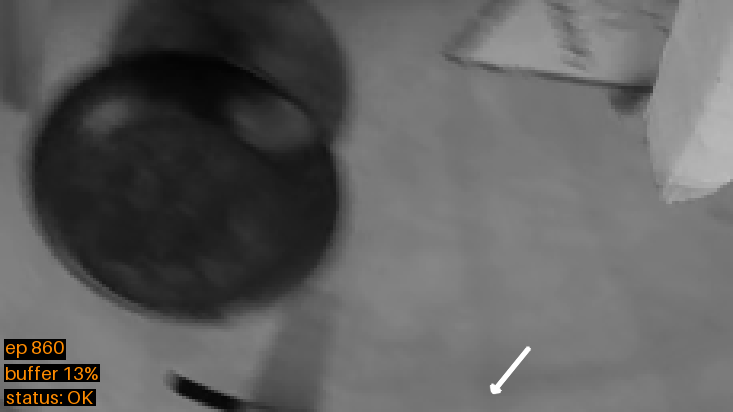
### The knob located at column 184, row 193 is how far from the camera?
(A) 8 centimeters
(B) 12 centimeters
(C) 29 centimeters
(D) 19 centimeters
B

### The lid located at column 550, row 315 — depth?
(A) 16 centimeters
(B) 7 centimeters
A

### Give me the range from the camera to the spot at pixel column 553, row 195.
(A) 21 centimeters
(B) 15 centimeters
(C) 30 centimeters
B

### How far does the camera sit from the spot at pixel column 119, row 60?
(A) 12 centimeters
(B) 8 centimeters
A

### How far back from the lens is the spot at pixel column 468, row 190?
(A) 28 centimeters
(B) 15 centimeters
B

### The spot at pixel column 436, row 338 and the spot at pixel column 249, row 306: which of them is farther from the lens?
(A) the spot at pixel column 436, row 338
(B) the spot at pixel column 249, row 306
A

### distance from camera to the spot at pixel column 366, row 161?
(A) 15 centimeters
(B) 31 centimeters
A

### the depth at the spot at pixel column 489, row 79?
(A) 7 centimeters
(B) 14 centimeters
B

